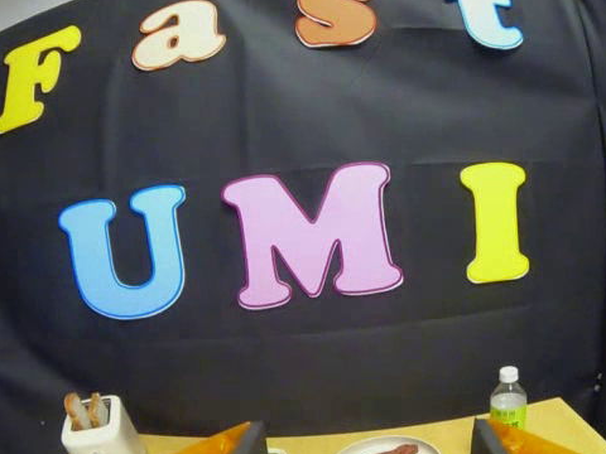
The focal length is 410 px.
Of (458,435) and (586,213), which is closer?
(458,435)

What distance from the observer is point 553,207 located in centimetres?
85.6

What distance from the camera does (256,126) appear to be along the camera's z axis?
86.0 centimetres

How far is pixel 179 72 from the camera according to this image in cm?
87.3

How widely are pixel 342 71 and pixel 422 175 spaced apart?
327 mm

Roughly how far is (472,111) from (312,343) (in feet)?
2.285

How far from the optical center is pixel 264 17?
2.889 ft

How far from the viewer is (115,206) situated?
854 millimetres

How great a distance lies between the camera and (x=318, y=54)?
2.862 feet

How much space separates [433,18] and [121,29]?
31.15 inches

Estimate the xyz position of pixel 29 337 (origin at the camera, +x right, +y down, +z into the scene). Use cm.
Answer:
(-71.2, 28.9, 84.8)

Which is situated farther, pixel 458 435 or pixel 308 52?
pixel 308 52

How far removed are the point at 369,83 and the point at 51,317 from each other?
3.170ft

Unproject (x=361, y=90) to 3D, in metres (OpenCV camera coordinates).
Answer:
(0.119, -0.351, 0.868)

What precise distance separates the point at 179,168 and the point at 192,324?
0.379 meters

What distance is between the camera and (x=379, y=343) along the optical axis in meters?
0.827

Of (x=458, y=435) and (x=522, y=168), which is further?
(x=522, y=168)

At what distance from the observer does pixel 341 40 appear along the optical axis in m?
0.885

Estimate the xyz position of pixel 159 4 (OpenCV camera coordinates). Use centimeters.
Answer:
(-40.3, -67.5, 89.2)

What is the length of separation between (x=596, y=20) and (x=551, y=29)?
0.530 ft

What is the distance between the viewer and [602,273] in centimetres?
85.2
